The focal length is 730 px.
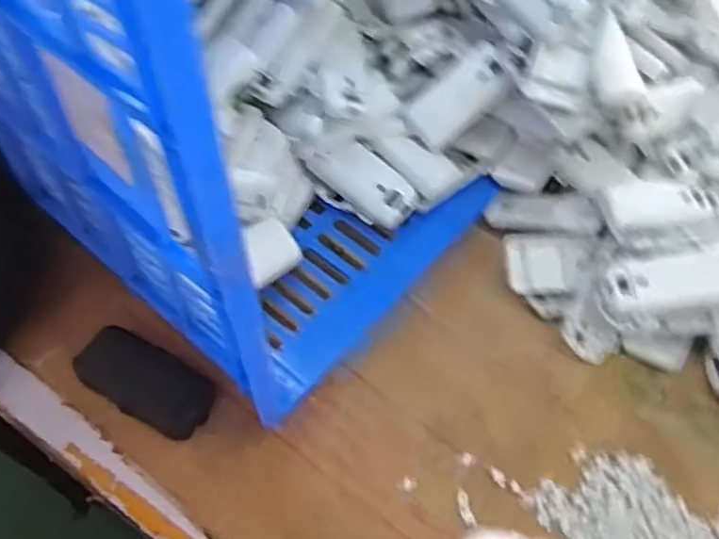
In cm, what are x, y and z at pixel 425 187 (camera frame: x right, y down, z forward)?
(5.5, -6.8, 60.7)

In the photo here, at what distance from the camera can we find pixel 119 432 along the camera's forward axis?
55.6 cm

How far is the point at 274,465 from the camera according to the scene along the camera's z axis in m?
0.55

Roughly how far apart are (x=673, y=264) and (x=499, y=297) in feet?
0.44

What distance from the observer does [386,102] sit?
23.65 inches

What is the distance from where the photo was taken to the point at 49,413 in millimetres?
557

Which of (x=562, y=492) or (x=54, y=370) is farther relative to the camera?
(x=54, y=370)

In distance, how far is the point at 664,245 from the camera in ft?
1.85

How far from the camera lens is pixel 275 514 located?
20.89 inches

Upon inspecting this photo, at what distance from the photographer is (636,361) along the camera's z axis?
575mm

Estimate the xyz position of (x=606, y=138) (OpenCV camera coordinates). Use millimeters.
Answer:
(218, -115, 642)

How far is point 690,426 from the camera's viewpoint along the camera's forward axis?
21.76 inches

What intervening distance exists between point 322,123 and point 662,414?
34.9 cm

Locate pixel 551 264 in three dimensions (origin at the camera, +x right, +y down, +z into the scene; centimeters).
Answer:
(15.8, -0.4, 60.1)

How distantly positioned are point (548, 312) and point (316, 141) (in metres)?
0.23

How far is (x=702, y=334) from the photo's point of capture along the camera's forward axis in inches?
21.80

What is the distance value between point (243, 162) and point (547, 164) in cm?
25.5

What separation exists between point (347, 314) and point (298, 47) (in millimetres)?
211

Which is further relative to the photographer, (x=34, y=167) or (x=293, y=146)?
(x=293, y=146)

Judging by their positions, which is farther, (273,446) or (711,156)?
(711,156)
